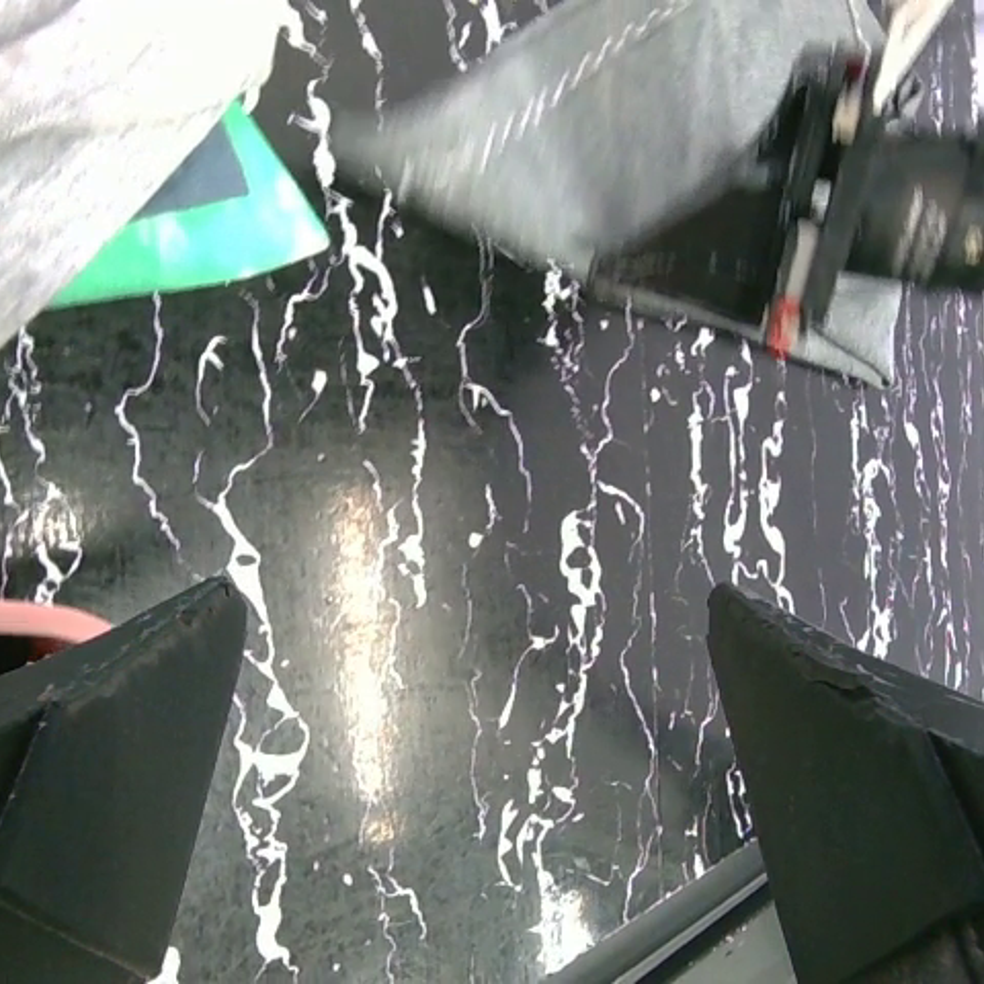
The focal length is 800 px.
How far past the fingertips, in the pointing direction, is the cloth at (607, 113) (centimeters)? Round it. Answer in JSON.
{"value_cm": 30}
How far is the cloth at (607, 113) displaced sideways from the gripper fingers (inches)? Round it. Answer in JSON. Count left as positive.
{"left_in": -2}
